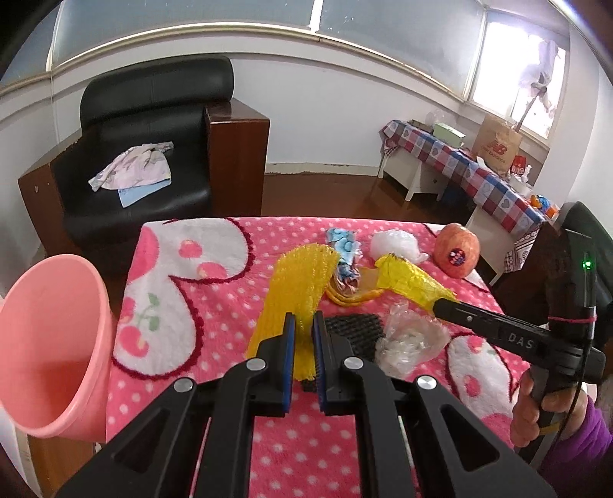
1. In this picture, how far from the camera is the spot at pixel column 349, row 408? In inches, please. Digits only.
2.6
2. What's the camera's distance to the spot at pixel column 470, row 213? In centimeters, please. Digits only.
156.8
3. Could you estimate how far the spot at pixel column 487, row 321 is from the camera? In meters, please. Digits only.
0.136
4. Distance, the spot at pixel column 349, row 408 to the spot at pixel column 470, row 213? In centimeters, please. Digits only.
206.7
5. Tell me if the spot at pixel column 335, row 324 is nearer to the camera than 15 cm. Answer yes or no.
No
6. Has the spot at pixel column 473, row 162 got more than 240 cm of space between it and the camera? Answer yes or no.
No
